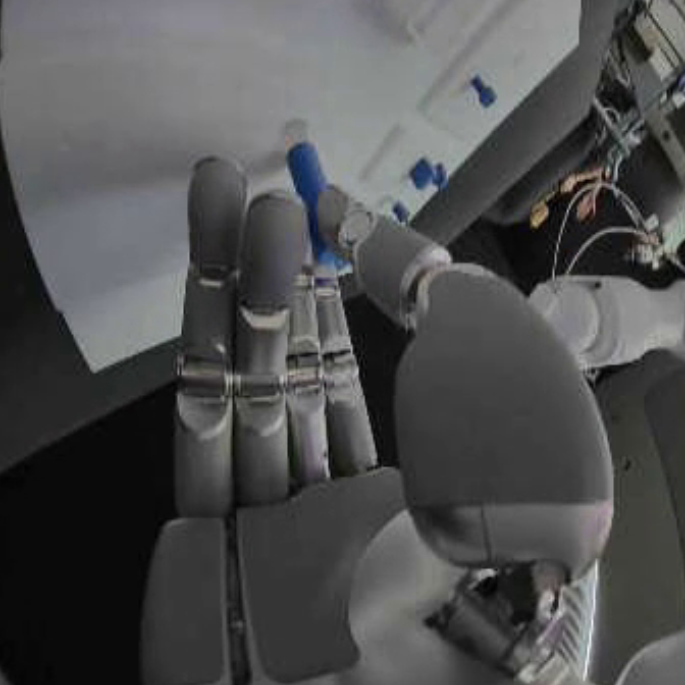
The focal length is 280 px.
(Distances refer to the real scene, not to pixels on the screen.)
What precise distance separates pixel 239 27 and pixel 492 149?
14.90 inches

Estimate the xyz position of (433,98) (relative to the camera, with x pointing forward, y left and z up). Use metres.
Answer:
(0.159, -0.063, 0.141)

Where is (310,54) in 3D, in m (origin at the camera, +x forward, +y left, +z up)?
(0.096, 0.018, 0.103)

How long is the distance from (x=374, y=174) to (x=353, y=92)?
88 millimetres

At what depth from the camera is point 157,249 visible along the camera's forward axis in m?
0.14

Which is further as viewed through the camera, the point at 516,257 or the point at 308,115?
the point at 516,257

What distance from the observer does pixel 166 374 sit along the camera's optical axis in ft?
0.97

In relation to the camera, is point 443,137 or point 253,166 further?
point 443,137

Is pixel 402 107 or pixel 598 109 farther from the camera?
pixel 598 109

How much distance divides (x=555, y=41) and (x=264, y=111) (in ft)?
0.87

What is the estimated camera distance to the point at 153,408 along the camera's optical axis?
314 millimetres

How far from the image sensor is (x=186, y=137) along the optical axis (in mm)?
96

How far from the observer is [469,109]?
0.19 metres

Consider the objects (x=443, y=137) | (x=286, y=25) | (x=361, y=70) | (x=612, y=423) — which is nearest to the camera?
(x=286, y=25)

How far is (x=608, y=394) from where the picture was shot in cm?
205.3

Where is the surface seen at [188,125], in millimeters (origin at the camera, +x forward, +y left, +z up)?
(92, 68, 71)

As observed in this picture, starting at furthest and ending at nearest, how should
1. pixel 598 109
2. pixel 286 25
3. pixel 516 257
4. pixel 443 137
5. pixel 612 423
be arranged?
1. pixel 516 257
2. pixel 612 423
3. pixel 598 109
4. pixel 443 137
5. pixel 286 25

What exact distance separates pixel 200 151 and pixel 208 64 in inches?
1.48

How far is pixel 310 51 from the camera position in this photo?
96 millimetres

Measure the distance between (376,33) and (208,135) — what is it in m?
0.09

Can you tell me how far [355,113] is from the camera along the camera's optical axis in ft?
0.47

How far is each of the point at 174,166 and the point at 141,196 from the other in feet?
0.07

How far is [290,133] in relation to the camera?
0.374 feet
